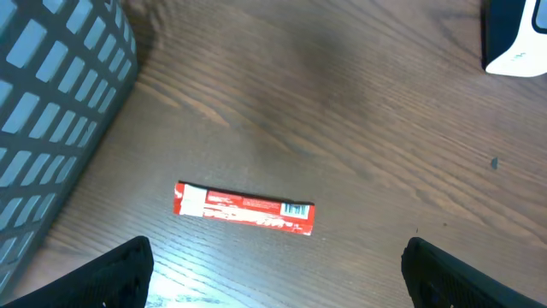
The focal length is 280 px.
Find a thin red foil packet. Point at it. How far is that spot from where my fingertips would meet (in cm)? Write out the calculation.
Where the fingertips would meet: at (272, 253), depth ≈ 9.5 cm
Thin red foil packet: at (245, 208), depth ≈ 31.6 cm
Ahead = object depth − fingertip depth = 31.6 − 9.5 = 22.1 cm
Right of the fingertips ≈ -3.3 cm
Down from the fingertips ≈ 2.7 cm
Distance = √(ahead² + right² + down²) = √(22.1² + (-3.3)² + 2.7²) = 22.5 cm
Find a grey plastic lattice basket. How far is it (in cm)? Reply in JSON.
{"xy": [51, 102], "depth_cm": 19.8}
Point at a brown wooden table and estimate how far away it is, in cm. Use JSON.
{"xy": [359, 111], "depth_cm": 35.0}
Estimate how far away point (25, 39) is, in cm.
15.3
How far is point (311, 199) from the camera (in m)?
0.33
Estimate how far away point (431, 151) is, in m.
0.35
